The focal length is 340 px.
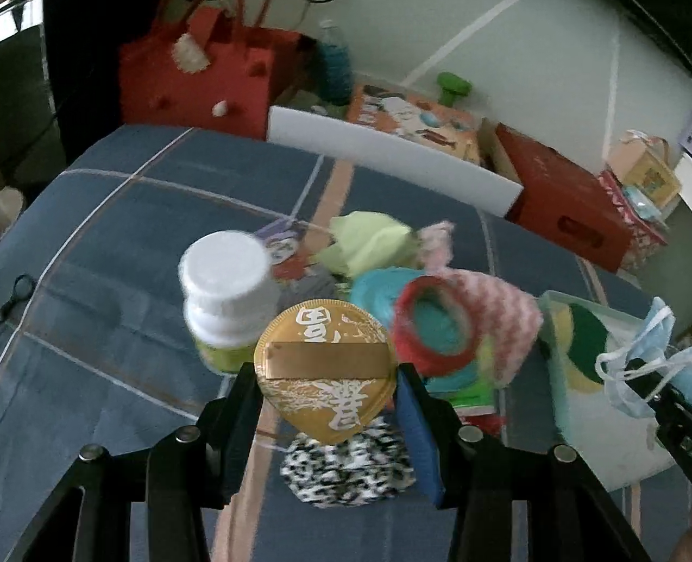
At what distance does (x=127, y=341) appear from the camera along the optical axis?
0.22 metres

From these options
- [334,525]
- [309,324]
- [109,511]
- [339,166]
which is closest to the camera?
[109,511]

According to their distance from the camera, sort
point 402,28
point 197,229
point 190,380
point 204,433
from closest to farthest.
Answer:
1. point 204,433
2. point 190,380
3. point 197,229
4. point 402,28

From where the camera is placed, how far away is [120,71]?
384 millimetres

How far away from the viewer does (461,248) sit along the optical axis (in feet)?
1.28

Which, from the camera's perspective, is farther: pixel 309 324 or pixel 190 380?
pixel 190 380

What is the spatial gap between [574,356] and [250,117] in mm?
541

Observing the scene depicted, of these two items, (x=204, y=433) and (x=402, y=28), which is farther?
(x=402, y=28)

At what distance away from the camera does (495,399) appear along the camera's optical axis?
271 mm

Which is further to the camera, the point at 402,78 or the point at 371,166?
the point at 402,78

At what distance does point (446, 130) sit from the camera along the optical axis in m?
0.54

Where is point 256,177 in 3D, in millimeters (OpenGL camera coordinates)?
(-106, 124, -376)

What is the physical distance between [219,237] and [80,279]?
0.569ft

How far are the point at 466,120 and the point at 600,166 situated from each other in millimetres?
487

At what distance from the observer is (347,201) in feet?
1.28

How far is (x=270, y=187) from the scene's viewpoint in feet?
1.22

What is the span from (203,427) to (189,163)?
0.38m

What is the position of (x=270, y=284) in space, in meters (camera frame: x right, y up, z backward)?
(-0.042, -0.002, -0.185)

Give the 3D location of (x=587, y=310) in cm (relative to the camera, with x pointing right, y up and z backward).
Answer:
(30.4, -3.6, -33.8)

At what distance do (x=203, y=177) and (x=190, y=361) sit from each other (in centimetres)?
22.6

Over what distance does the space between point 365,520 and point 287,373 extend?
0.528 feet

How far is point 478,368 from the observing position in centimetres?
19.7

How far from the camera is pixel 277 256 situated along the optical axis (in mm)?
265
